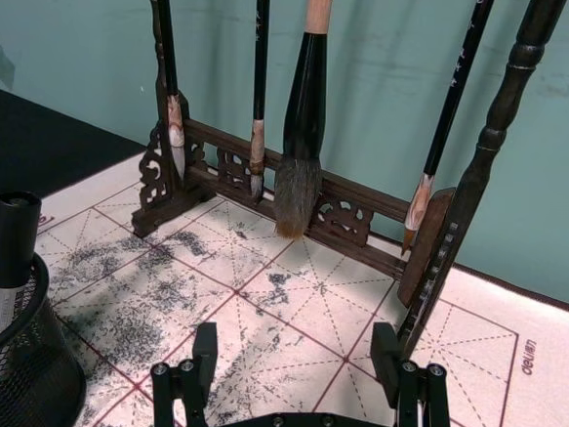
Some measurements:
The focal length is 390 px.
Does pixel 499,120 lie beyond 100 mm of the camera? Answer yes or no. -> Yes
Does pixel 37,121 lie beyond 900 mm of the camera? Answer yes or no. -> No
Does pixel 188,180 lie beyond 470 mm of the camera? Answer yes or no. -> No
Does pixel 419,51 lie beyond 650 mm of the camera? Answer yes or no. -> No
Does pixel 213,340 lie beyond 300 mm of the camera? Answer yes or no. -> No
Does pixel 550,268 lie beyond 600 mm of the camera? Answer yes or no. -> No
